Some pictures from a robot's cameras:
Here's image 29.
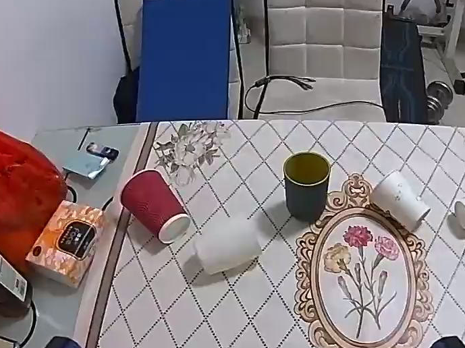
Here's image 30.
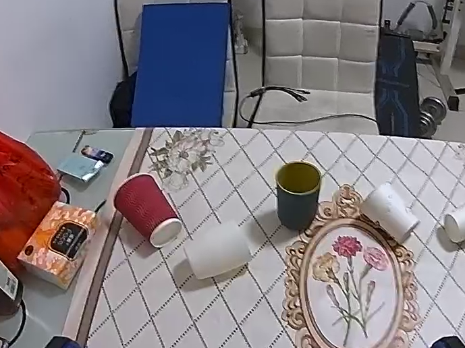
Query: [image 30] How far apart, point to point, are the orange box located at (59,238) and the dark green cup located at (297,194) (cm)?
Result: 39.7 centimeters
